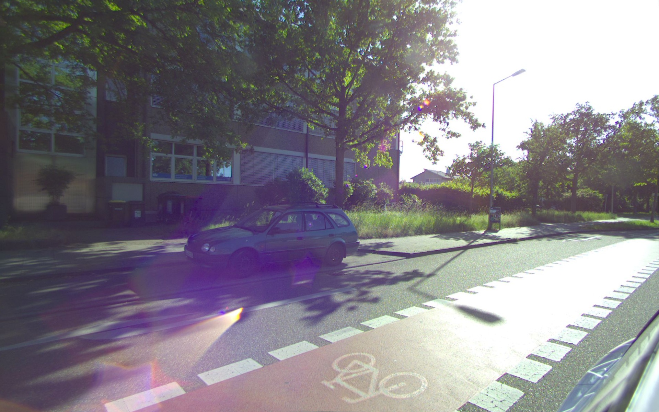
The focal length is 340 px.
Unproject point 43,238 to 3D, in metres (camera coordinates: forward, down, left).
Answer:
(8.37, 0.85, 6.92)

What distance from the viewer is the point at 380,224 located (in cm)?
1490

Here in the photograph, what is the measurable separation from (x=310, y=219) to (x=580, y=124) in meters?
39.4

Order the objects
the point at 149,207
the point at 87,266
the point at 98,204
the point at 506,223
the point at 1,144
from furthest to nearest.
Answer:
the point at 506,223 → the point at 149,207 → the point at 98,204 → the point at 1,144 → the point at 87,266

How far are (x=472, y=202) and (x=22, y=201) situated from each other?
81.4 ft

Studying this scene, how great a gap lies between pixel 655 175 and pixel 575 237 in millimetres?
19474

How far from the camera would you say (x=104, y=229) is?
12129mm

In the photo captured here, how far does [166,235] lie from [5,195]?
5.92 metres

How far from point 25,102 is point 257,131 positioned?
38.0 ft

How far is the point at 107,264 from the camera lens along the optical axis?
23.4ft

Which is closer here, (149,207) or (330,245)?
(330,245)

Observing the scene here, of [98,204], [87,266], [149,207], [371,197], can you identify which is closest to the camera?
[87,266]

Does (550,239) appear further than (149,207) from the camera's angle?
No

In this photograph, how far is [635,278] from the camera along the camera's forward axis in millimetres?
7133

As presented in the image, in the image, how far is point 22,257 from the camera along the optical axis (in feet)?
24.0

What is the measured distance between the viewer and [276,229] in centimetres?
715

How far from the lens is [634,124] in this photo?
28.1 metres

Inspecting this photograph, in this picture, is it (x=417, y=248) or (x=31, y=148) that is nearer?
(x=417, y=248)

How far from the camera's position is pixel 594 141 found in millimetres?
36436

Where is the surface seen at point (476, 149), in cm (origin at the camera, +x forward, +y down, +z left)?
(2368, -349, -1053)

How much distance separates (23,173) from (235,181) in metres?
9.82

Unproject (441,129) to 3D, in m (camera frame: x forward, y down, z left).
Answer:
(18.36, -3.74, -6.30)

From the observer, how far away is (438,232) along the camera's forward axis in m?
16.0
